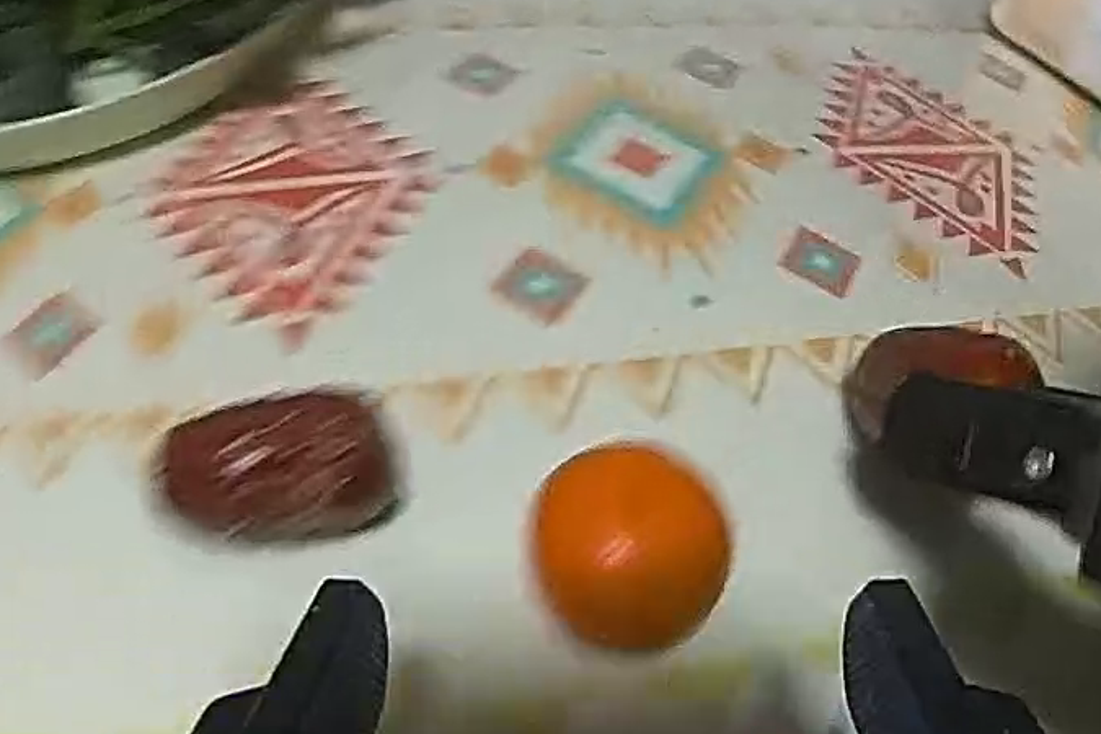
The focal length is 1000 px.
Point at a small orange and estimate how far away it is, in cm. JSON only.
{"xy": [630, 545], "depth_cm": 15.3}
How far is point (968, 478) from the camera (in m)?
0.15
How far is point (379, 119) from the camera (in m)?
0.26
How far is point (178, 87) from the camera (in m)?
0.24
